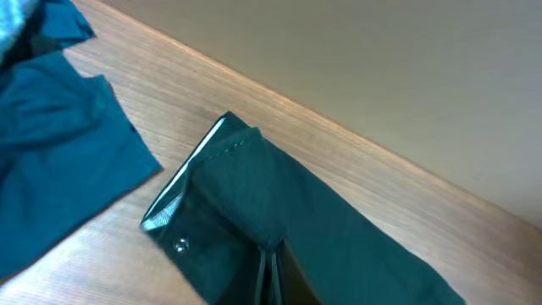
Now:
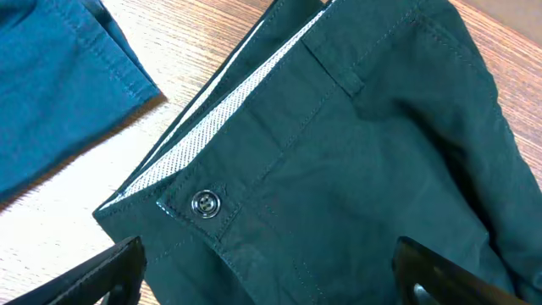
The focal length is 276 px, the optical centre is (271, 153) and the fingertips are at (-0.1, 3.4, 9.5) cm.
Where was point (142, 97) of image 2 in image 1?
[154, 169]
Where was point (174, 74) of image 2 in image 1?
[166, 155]
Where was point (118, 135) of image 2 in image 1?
[139, 189]
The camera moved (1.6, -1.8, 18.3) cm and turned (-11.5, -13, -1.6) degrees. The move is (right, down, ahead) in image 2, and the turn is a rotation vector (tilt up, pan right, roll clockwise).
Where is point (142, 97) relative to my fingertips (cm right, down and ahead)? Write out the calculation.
Same point in image 1: (154, 169)
Lens distortion: small
Without the rotation = (154, 169) rotated by (11.5, 13, 1.6) degrees = (222, 112)
Disparity in x = 222 − 142 = 80 px
Pixels from centre = 222 − 271 = -49 px
Depth = (focal length × move right − pixels from centre × move ahead) ÷ disparity = (276 × 1.6 − (-49) × 18.3) ÷ 80 = (441.6 − (-896.7)) ÷ 80 = 1338.3 ÷ 80 = 16.7 cm
Right of the camera = (x − centre x) × depth ÷ focal length = (142 − 271) × 16.7 ÷ 276 = -7.8 cm
Down from the camera = (y − centre y) × depth ÷ focal length = (97 − 153) × 16.7 ÷ 276 = -3.4 cm
From the fingertips = (right, down, depth) − fingertips = (-7.8, -3.4, 16.7) − (-0.1, 3.4, 9.5) = (-7.7, -6.8, 7.2) cm
Between the fingers? no
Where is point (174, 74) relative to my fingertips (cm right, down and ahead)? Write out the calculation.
Same point in image 1: (166, 155)
Lens distortion: small
Without the rotation = (166, 155) rotated by (11.5, 13, 1.6) degrees = (233, 98)
Disparity in x = 233 − 174 = 59 px
Pixels from centre = 233 − 271 = -38 px
Depth = (focal length × move right − pixels from centre × move ahead) ÷ disparity = (276 × 1.6 − (-38) × 18.3) ÷ 59 = (441.6 − (-695.4)) ÷ 59 = 1137 ÷ 59 = 19.3 cm
Right of the camera = (x − centre x) × depth ÷ focal length = (174 − 271) × 19.3 ÷ 276 = -6.8 cm
Down from the camera = (y − centre y) × depth ÷ focal length = (74 − 153) × 19.3 ÷ 276 = -5.5 cm
From the fingertips = (right, down, depth) − fingertips = (-6.8, -5.5, 19.3) − (-0.1, 3.4, 9.5) = (-6.7, -8.9, 9.8) cm
Between the fingers? no
